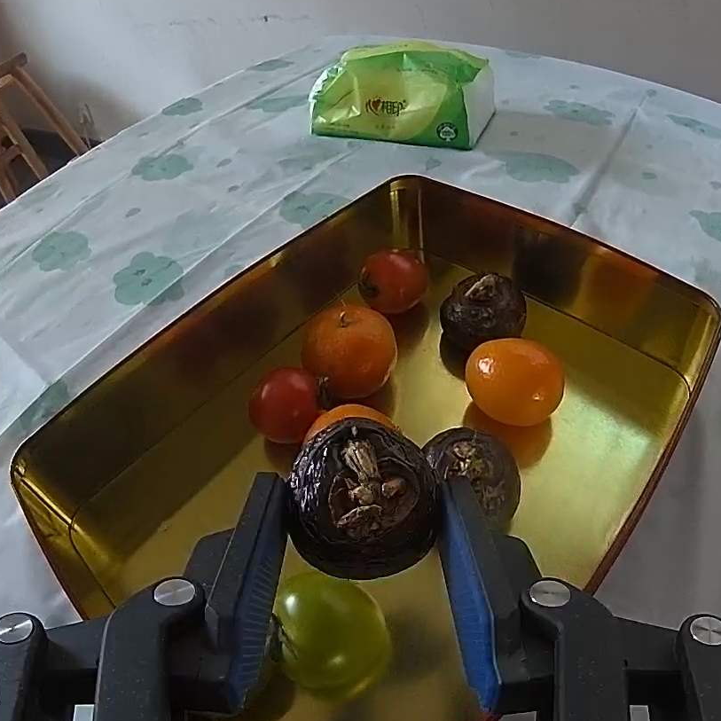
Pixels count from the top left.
With the gripper opened to 1.5cm, will the dark wrinkled fruit at (364,485) fit between the fingers? (yes/no)
Answer:
no
Which is the more faraway one, the green tomato or the dark wrinkled fruit at (364,485)?
Answer:
I'd go with the green tomato.
Estimate the camera's range to the gold tin tray.
Answer:
That's 22.6cm.
